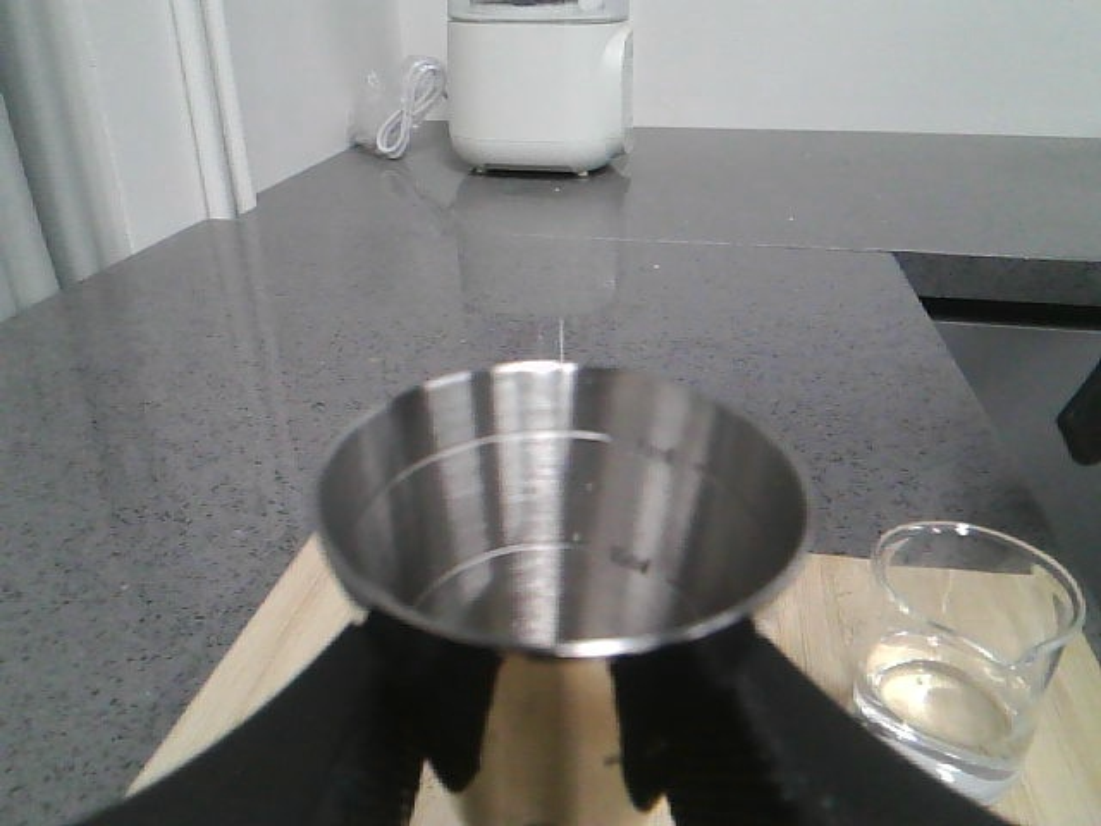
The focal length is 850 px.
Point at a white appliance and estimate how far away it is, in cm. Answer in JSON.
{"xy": [537, 78], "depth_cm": 91.4}
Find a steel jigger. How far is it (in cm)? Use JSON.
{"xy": [566, 517], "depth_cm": 12.2}
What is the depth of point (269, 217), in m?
0.819
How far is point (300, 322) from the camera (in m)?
0.583
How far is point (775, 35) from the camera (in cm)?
117.5
